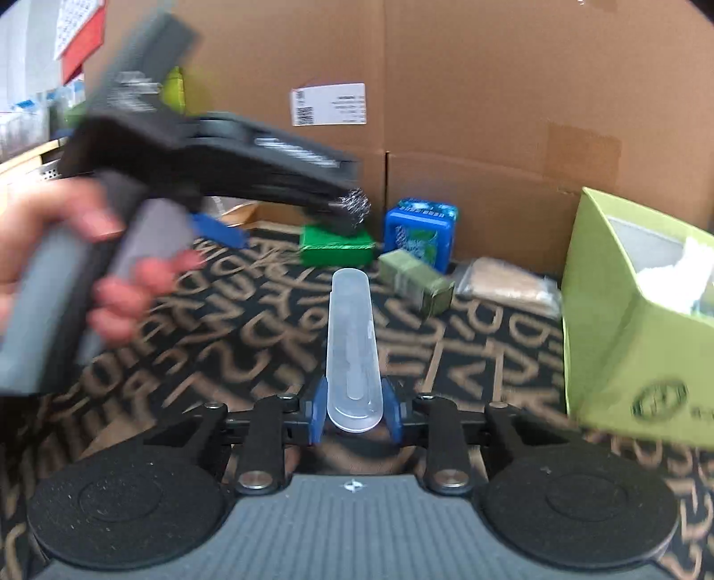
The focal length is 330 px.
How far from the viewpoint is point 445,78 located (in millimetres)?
221

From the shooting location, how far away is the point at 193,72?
0.31 metres

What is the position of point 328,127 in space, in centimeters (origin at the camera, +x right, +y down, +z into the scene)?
(-2.2, -16.8, 29.0)

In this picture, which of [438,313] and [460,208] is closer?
[438,313]

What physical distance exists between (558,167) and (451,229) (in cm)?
11.3

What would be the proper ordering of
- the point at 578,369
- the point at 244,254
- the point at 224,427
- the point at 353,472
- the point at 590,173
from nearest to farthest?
the point at 224,427 → the point at 353,472 → the point at 578,369 → the point at 590,173 → the point at 244,254

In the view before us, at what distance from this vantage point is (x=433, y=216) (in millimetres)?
252

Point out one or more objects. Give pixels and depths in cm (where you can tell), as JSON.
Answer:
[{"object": "translucent plastic case", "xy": [353, 344], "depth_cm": 14.2}, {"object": "olive-green small box", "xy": [415, 281], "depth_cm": 22.7}, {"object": "open lime-green box", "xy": [638, 321]}, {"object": "blue mint box", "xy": [420, 232], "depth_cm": 25.1}]

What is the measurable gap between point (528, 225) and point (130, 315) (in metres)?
0.30

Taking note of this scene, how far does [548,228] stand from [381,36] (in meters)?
0.22

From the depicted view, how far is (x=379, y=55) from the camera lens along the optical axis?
0.23 m

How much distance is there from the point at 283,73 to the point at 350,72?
0.250ft

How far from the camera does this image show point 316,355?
0.20 m

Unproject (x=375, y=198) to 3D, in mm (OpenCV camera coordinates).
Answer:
(24, -100, 312)

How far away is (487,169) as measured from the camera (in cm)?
25.1

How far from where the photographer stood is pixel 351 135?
286 mm

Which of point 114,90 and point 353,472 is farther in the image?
point 353,472

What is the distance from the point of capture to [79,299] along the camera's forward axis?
3.96 inches
